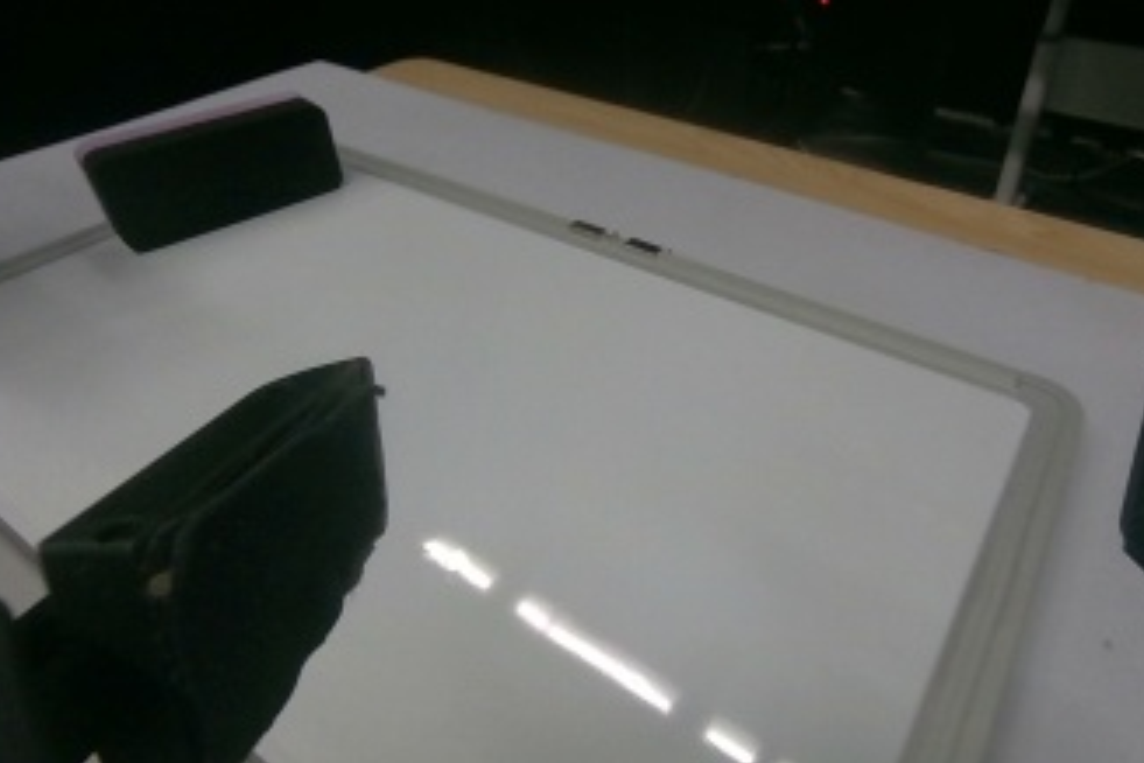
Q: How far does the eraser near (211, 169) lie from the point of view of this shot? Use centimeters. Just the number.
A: 37.3
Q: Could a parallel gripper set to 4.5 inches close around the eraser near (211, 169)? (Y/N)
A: Y
